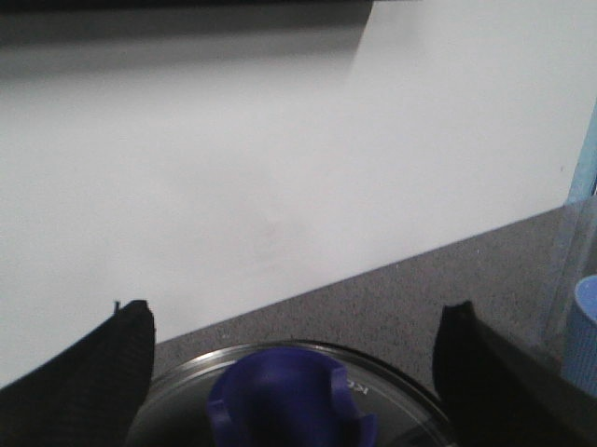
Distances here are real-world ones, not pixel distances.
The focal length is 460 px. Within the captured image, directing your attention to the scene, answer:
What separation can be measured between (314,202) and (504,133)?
0.856 feet

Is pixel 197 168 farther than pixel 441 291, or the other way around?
pixel 441 291

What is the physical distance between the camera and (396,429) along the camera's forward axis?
0.216 m

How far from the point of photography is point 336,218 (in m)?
0.489

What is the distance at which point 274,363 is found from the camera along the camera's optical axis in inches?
7.29

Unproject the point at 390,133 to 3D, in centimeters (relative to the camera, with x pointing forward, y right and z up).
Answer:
(47.3, 9.4, 7.4)

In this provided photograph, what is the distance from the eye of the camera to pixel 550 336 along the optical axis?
461 millimetres

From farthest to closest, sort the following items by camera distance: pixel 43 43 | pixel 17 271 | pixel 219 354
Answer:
pixel 17 271 → pixel 43 43 → pixel 219 354

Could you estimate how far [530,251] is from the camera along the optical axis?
587 mm

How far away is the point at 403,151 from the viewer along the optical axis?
0.492 metres

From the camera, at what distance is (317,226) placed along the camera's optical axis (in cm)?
48.1

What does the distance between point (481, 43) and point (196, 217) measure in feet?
1.115

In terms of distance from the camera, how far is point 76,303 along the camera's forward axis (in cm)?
38.9

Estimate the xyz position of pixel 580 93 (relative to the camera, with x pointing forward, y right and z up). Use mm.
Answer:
(592, 359, 142)

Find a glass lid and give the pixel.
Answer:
(392,391)

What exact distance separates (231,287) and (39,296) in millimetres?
167

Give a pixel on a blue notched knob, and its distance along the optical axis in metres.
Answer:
[288,400], 0.178 metres

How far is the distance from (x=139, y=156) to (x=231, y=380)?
9.30 inches
